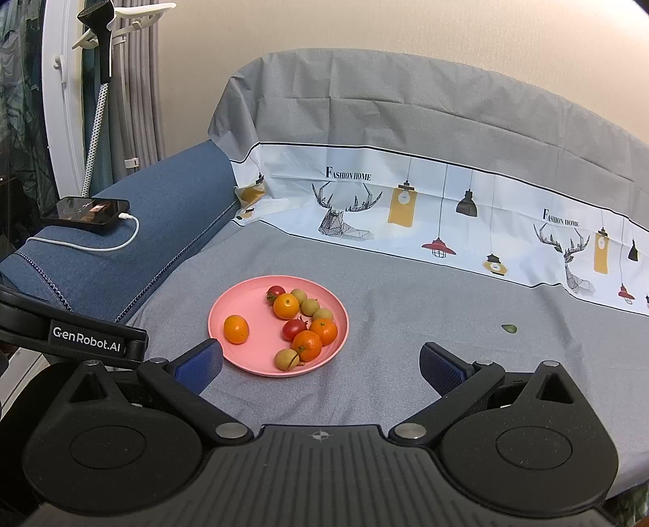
1. Which is the closer of the two, the small green leaf scrap @ (508, 328) or the phone @ (85, 214)?
The phone.
2. Find the true width of the pink plate @ (243, 300).
19.9 cm.
